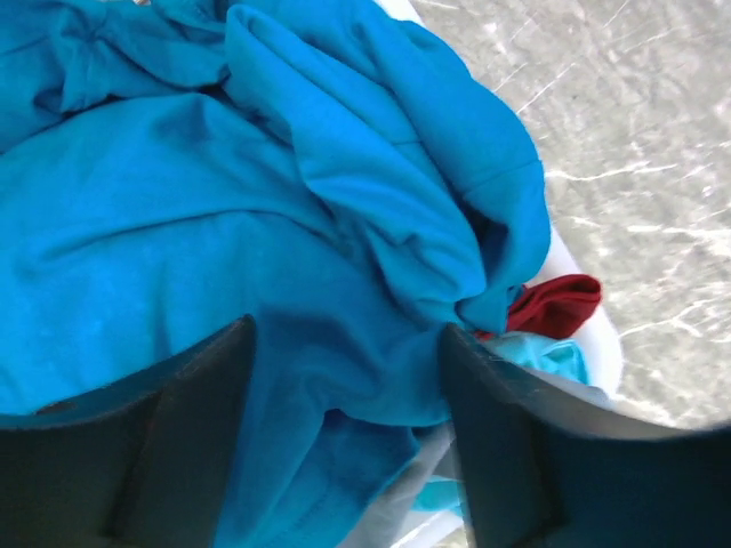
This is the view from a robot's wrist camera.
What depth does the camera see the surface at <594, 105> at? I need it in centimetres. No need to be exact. Depth: 32 centimetres.
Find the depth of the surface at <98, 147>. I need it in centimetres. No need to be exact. 18 centimetres, roughly.
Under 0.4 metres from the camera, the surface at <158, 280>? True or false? true
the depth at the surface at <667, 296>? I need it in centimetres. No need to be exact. I'd estimate 34 centimetres.
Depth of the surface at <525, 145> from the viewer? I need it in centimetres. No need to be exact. Approximately 15 centimetres.
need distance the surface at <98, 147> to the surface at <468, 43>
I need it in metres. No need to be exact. Just about 0.24 metres.
